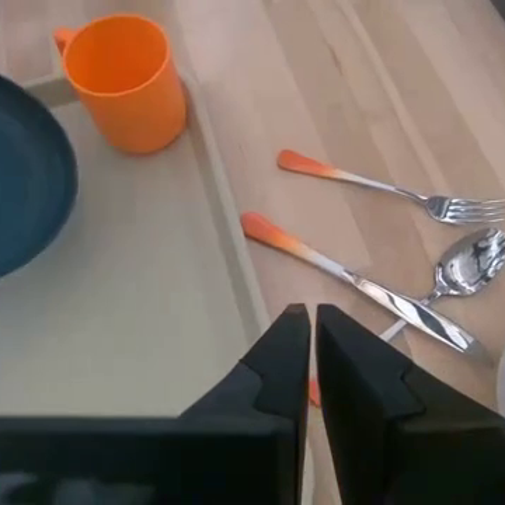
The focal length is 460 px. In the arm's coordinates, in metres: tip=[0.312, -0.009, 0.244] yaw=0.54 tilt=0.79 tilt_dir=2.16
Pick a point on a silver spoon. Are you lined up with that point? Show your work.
Silver spoon: at (474, 258)
Going straight down, the gripper lands at: (302, 418)
Offset right in the picture ~ 0.142 m
Offset up in the picture ~ 0.118 m
Picture right, in the arm's axes = (cos(yaw), sin(yaw)) = (cos(0.54), sin(0.54)) = (0.858, 0.514)
Picture up, in the arm's axes = (-sin(yaw), cos(yaw)) = (-0.514, 0.858)
Move = offset right * picture right + offset up * picture up = 0.142 * (0.858, 0.514) + 0.118 * (-0.514, 0.858) = (0.061, 0.174) m
New position = tip + move = (0.312, -0.009) + (0.061, 0.174) = (0.373, 0.165) m
Length of the move = sqrt(0.061**2 + 0.174**2) = 0.184 m
Lined up (within 0.02 m)? 0.184 >= 0.02, so no
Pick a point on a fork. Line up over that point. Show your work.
Fork: at (453, 211)
Going straight down, the gripper lands at: (302, 418)
Offset right in the picture ~ 0.138 m
Offset up in the picture ~ 0.170 m
Picture right, in the arm's axes = (cos(yaw), sin(yaw)) = (cos(0.54), sin(0.54)) = (0.858, 0.514)
Picture up, in the arm's axes = (-sin(yaw), cos(yaw)) = (-0.514, 0.858)
Move = offset right * picture right + offset up * picture up = 0.138 * (0.858, 0.514) + 0.170 * (-0.514, 0.858) = (0.031, 0.217) m
New position = tip + move = (0.312, -0.009) + (0.031, 0.217) = (0.343, 0.208) m
Length of the move = sqrt(0.031**2 + 0.217**2) = 0.219 m
Lined up before moving (within 0.02 m)? 0.219 >= 0.02, so no
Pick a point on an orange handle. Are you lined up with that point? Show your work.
Orange handle: at (293, 162)
Going straight down, the gripper lands at: (302, 418)
Offset right in the picture ~ -0.001 m
Offset up in the picture ~ 0.223 m
Picture right, in the arm's axes = (cos(yaw), sin(yaw)) = (cos(0.54), sin(0.54)) = (0.858, 0.514)
Picture up, in the arm's axes = (-sin(yaw), cos(yaw)) = (-0.514, 0.858)
Move = offset right * picture right + offset up * picture up = -0.001 * (0.858, 0.514) + 0.223 * (-0.514, 0.858) = (-0.115, 0.191) m
New position = tip + move = (0.312, -0.009) + (-0.115, 0.191) = (0.197, 0.182) m
Length of the move = sqrt((-0.115)**2 + 0.191**2) = 0.223 m
Lined up (within 0.02 m)? 0.223 >= 0.02, so no
